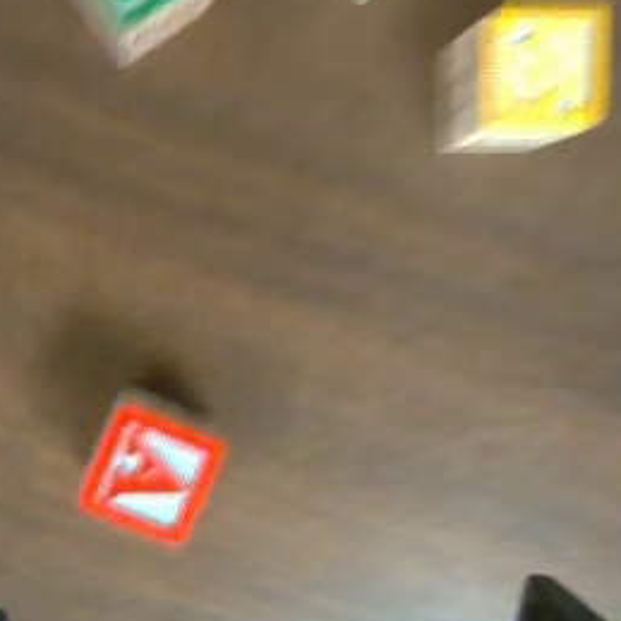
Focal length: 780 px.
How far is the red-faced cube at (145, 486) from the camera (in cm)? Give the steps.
Actual span ≈ 3.3 cm
Endpoints: (128, 528), (177, 414)
Apparent span = √((177 − 128)² + (528 − 414)²) = 124 px
Distance from the camera = focal length × actual span ÷ apparent span = 780 × 3.3 ÷ 124 = 20.8 cm
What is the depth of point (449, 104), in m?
0.23
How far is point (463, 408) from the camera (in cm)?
24.2
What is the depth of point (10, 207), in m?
0.22
